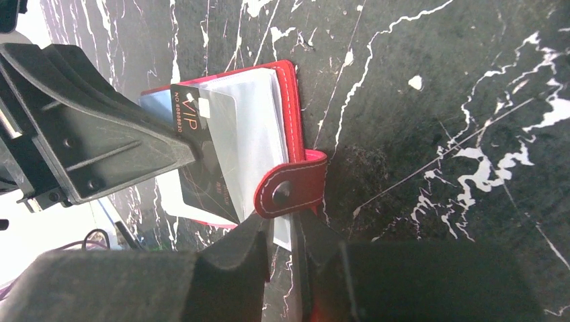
Estimate the camera's range to the spot at (335,127). Round it. Don't use digits.
Twelve centimetres
Of the spot at (470,18) and the spot at (153,234), which is a longer way from the camera?
The spot at (153,234)
how far away is the spot at (463,97) from the camera in this shot
Round it. Don't use digits.
Nine centimetres
Compare the spot at (371,66) with the spot at (126,135): which one is closer to the camera?
The spot at (371,66)
